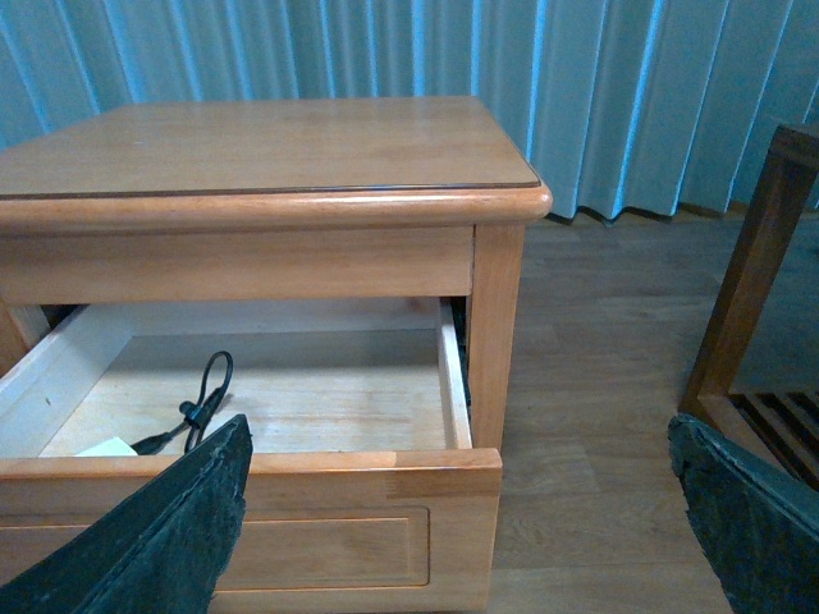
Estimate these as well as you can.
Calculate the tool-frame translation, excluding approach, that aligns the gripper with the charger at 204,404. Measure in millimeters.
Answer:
left 195 mm, then down 230 mm
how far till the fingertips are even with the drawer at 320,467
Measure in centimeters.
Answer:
11.7 cm
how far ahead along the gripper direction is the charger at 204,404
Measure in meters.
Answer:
0.277 m
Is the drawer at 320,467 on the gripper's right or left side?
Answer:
left
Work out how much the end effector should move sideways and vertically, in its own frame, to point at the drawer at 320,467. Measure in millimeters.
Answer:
left 56 mm, then down 137 mm
